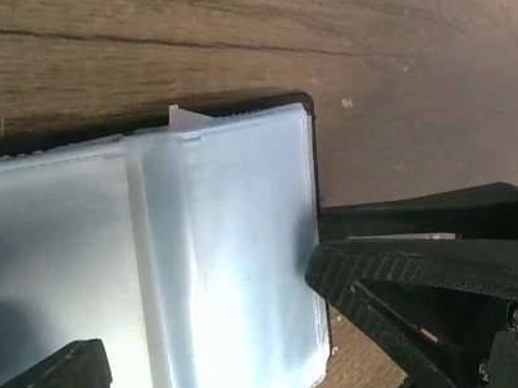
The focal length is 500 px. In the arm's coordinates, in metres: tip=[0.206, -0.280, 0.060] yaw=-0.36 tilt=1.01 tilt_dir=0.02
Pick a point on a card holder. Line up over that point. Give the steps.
Card holder: pixel (160, 243)
Spot straight below the gripper: (146, 319)
Offset right in the image: about 0.004 m
Offset up in the image: about 0.018 m
Image right, in the arm's axes = (cos(yaw), sin(yaw)) = (cos(-0.36), sin(-0.36)) = (0.936, -0.352)
Image up, in the arm's axes = (-sin(yaw), cos(yaw)) = (0.352, 0.936)
Move = offset right * image right + offset up * image up = 0.004 * (0.936, -0.352) + 0.018 * (0.352, 0.936) = (0.010, 0.015) m
Target = tip + move = (0.206, -0.280) + (0.010, 0.015) = (0.216, -0.265) m
Distance to move = sqrt(0.010^2 + 0.015^2) = 0.018 m
Lined up already (within 0.02 m)? 0.018 < 0.02, so yes
